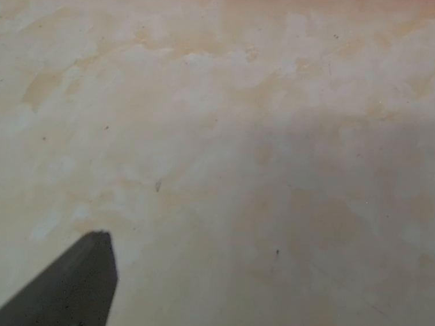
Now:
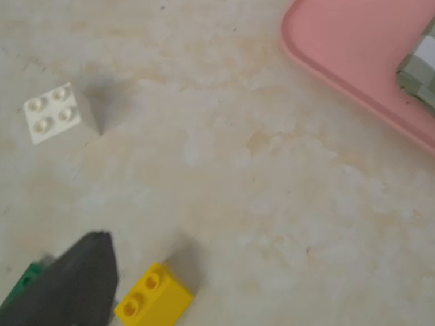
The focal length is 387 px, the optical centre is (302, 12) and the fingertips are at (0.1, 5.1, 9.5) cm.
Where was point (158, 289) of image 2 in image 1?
out of view
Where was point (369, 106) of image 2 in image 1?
out of view
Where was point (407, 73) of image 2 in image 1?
out of view
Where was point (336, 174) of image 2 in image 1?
[176, 71]
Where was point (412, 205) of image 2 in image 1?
[294, 56]
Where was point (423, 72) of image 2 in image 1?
out of view
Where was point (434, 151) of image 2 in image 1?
out of view
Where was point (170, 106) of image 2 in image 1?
out of view
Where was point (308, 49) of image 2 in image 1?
out of view
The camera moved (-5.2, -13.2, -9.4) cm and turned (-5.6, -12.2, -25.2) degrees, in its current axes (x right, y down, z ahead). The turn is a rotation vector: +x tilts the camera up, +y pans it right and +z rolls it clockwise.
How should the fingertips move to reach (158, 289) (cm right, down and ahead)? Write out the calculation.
Match in image 1: out of view, so can't triangulate
Depth ≈ 23.9 cm
Right of the camera ≈ -8.8 cm
Down from the camera ≈ 16.0 cm
From the fingertips = (right, down, depth) − fingertips = (-8.8, 16.0, 23.9) − (0.1, 5.1, 9.5) = (-8.9, 10.9, 14.4) cm
Would closing now pinch that exact spot? no
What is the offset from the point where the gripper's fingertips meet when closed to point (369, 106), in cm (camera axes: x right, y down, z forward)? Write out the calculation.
Match in image 1: out of view, so can't triangulate
Depth ≈ 31.8 cm
Right of the camera ≈ 5.5 cm
Down from the camera ≈ 7.2 cm
From the fingertips = (right, down, depth) − fingertips = (5.5, 7.2, 31.8) − (0.1, 5.1, 9.5) = (5.4, 2.1, 22.3) cm
Would closing now pinch that exact spot? no
